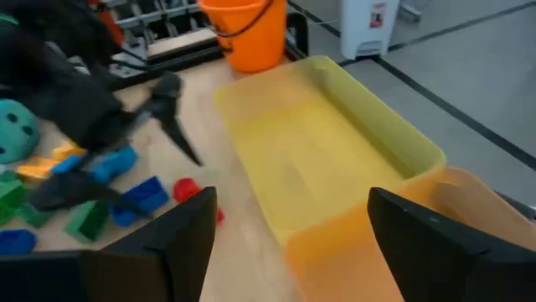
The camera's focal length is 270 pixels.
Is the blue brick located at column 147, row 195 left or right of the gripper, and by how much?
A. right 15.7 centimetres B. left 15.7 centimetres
B. left 15.7 centimetres
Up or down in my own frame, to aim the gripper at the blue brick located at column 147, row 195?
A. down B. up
A. down
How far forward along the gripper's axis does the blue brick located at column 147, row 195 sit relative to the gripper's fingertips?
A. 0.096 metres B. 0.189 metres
B. 0.189 metres
